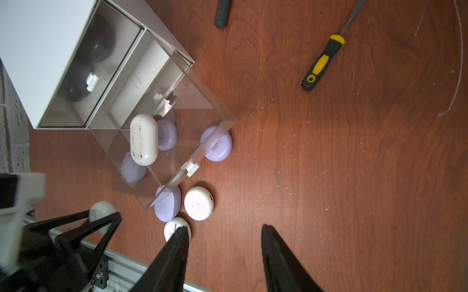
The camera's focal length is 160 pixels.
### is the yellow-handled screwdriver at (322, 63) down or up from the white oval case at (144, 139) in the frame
up

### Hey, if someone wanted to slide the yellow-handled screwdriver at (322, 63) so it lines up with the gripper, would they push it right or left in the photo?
left

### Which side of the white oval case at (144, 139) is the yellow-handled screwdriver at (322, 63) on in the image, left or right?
right

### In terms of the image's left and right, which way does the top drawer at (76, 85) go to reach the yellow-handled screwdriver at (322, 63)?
right

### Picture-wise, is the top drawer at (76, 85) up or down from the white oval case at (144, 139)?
up

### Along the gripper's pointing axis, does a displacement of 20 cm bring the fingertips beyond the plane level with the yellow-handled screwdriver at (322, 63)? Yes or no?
yes

